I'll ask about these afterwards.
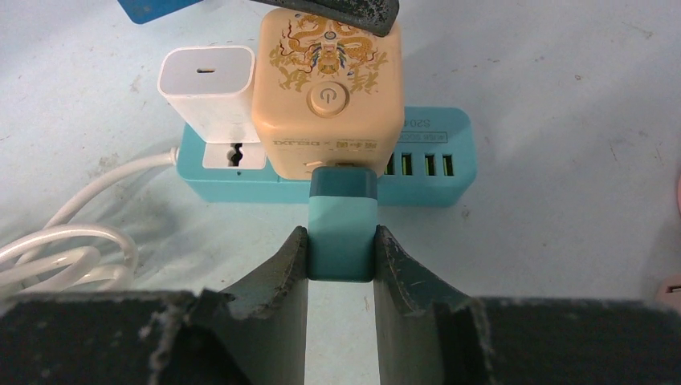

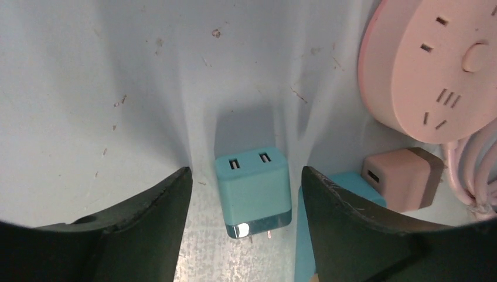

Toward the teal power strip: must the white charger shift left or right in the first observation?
Right.
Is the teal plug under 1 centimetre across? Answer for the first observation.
No.
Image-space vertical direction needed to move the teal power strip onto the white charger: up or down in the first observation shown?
Up.
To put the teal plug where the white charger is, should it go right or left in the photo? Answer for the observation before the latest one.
Left.
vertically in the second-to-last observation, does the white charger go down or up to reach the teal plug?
Down.
